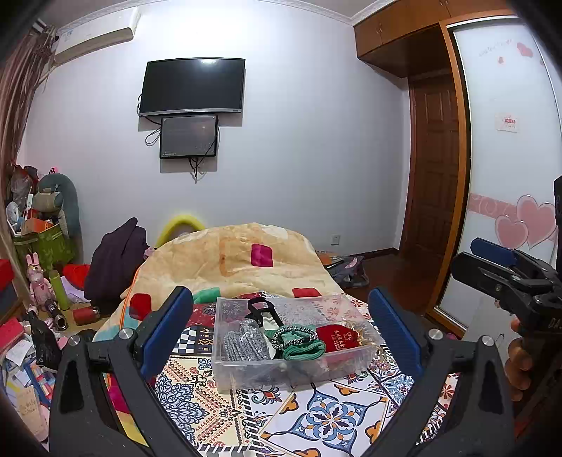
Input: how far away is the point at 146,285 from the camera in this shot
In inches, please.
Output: About 23.3 inches.
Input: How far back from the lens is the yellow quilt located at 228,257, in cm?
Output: About 74.6 centimeters.
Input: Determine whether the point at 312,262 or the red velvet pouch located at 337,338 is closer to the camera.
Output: The red velvet pouch located at 337,338.
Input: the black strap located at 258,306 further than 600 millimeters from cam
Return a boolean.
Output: False
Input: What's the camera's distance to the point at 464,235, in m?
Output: About 0.953 meters.
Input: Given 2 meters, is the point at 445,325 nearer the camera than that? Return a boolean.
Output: True
